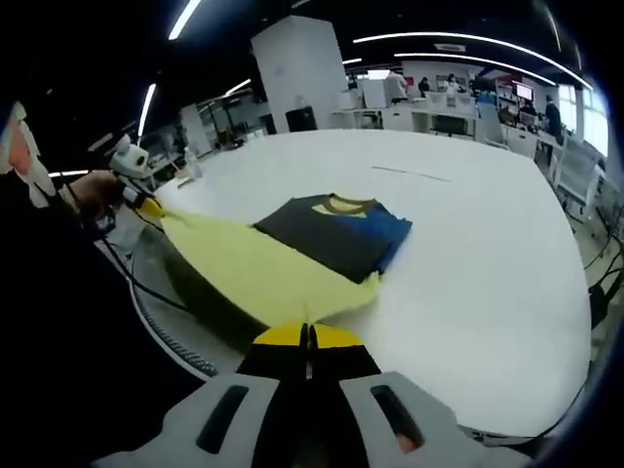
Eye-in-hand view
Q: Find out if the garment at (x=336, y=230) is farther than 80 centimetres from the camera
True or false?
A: False
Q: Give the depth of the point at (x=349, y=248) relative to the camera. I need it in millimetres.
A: Roughly 364 millimetres
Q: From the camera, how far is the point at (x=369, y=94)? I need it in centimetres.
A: Roughly 211.0 centimetres
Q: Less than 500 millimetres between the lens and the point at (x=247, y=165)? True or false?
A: False
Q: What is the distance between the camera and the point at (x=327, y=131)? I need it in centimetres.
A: Roughly 135.1 centimetres
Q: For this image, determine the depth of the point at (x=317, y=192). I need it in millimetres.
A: Roughly 596 millimetres
